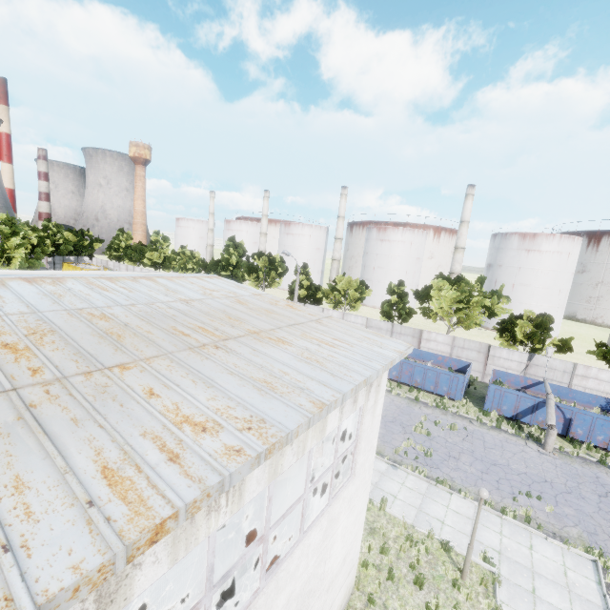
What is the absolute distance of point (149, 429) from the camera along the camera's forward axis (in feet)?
11.2

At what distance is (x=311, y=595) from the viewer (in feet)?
21.9

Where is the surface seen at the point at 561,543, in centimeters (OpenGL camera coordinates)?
(1013, -942, -1203)

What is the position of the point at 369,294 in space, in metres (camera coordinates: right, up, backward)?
(8.33, 1.30, -39.50)

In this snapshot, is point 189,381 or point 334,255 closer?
point 189,381

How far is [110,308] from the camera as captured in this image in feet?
22.4

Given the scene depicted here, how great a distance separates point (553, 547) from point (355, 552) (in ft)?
29.6

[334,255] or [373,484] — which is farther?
[334,255]

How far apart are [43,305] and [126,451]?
5014mm

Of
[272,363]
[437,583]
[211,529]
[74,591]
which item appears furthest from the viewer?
[437,583]

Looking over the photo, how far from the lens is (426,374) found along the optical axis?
25.0 meters

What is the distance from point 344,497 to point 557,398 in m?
23.4

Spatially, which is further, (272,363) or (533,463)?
(533,463)

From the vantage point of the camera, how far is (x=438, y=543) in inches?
448

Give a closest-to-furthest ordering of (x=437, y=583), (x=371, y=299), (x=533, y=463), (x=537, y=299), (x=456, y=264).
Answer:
1. (x=437, y=583)
2. (x=533, y=463)
3. (x=537, y=299)
4. (x=456, y=264)
5. (x=371, y=299)

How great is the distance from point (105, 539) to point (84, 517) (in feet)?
0.95

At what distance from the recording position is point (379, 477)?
14.8 meters

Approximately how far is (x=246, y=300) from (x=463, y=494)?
44.4 ft

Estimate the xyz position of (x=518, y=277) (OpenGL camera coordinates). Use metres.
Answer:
(35.69, 4.53, -50.88)

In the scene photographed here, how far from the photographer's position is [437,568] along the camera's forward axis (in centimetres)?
1067

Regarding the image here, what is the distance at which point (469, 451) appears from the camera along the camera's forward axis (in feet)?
58.2

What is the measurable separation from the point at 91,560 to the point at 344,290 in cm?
3843

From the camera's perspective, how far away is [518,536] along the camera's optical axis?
12344 millimetres
